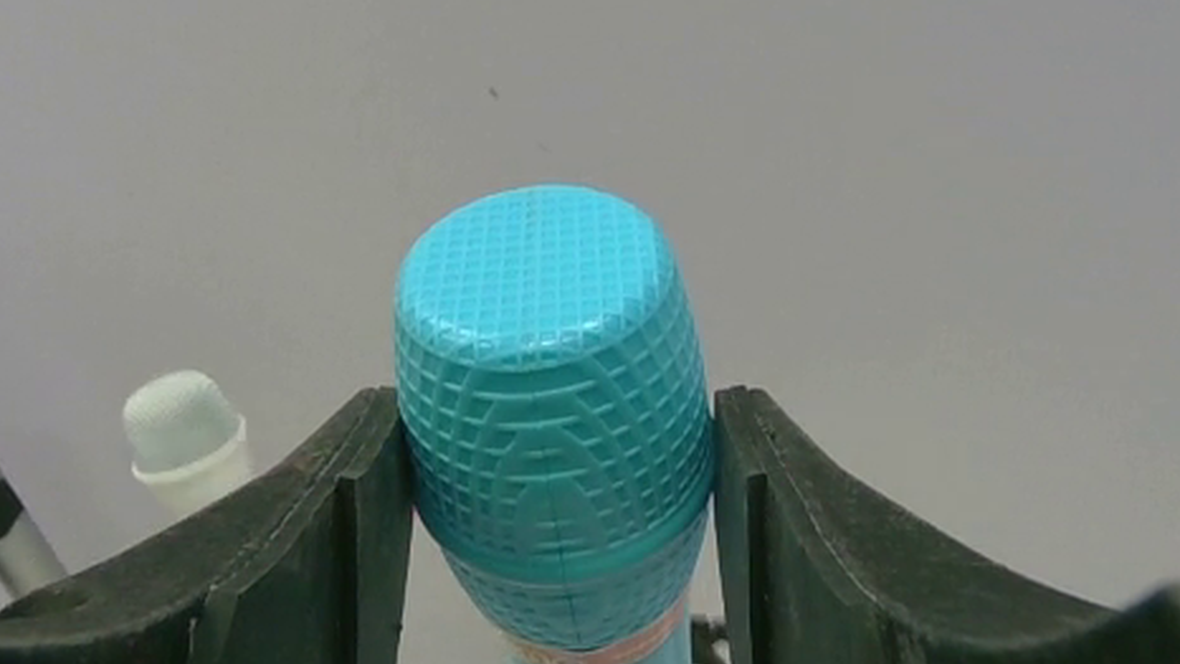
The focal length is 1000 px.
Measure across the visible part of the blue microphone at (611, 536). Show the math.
Real span: about 3.6 cm
Edge pixels: (449, 561), (704, 522)
Span in the image = sqrt((704 - 449)^2 + (561 - 522)^2) = 258 px
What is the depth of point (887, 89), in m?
0.359
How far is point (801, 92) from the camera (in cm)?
37.1
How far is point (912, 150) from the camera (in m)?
0.366
